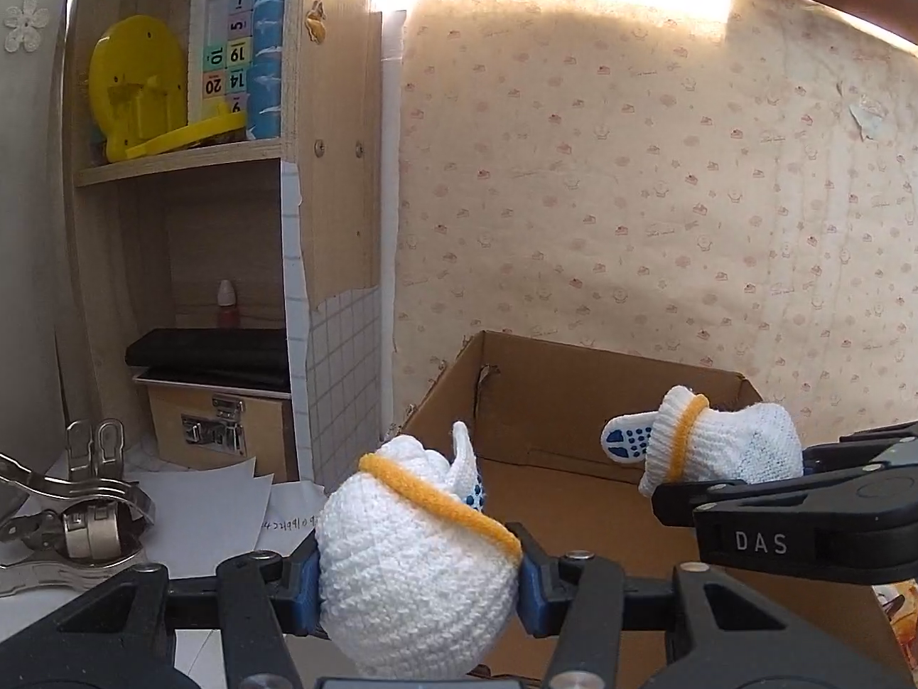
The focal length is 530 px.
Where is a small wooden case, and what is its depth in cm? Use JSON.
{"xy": [213, 412], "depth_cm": 39.4}
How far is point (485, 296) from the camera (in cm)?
40.8
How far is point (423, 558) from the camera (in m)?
0.108
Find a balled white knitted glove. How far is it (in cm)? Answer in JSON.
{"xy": [406, 577], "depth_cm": 10.5}
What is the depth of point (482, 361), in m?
0.428
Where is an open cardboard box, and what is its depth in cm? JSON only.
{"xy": [577, 386], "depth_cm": 40.9}
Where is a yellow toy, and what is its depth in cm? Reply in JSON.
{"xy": [143, 94], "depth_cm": 31.3}
